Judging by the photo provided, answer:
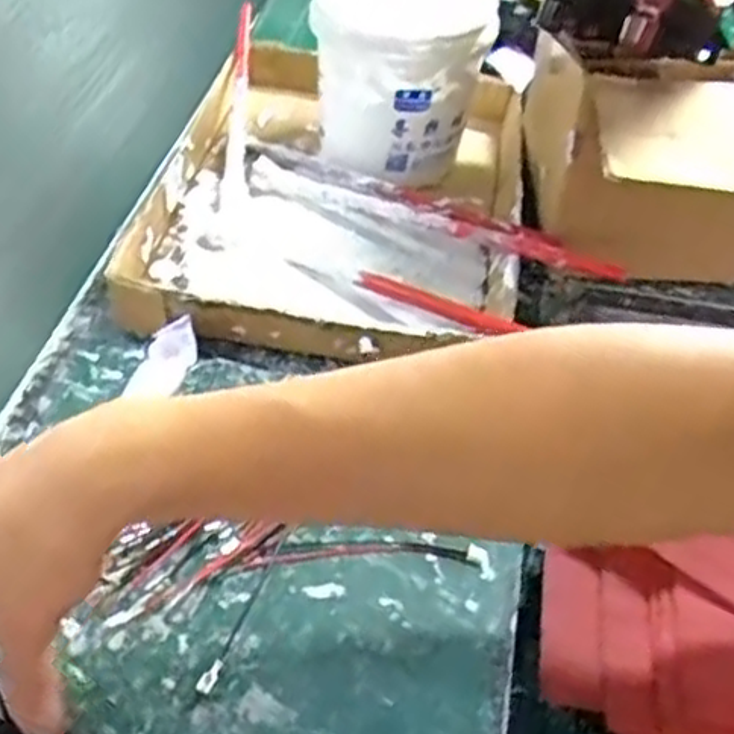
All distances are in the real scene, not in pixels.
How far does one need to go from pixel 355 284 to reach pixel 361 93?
0.504 ft

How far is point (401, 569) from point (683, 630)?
585mm

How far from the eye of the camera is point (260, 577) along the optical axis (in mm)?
447

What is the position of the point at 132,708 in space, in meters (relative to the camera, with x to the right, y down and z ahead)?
(-0.100, 0.146, 0.398)

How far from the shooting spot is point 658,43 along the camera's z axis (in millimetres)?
501

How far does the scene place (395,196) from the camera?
2.104 feet

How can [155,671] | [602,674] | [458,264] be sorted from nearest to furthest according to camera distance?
1. [155,671]
2. [458,264]
3. [602,674]

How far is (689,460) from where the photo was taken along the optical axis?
0.32 m

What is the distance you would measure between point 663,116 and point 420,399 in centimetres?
28.2

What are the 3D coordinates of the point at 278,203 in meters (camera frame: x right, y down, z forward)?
(-0.062, -0.114, 0.653)

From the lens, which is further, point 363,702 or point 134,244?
point 134,244

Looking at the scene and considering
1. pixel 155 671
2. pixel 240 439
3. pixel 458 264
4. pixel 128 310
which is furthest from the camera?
pixel 458 264

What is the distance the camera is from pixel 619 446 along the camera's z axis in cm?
32.5

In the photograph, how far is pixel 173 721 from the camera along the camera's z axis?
39.5cm

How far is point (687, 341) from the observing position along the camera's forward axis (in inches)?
12.72

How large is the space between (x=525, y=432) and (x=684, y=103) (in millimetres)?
286

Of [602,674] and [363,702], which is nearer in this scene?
[363,702]

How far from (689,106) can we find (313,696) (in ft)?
1.22

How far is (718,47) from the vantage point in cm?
52.6

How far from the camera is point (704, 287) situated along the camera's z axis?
0.61 m

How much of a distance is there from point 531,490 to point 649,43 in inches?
11.25

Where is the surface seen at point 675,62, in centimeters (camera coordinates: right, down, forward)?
(16.9, -16.7, 52.0)

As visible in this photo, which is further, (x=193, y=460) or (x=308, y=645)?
(x=308, y=645)
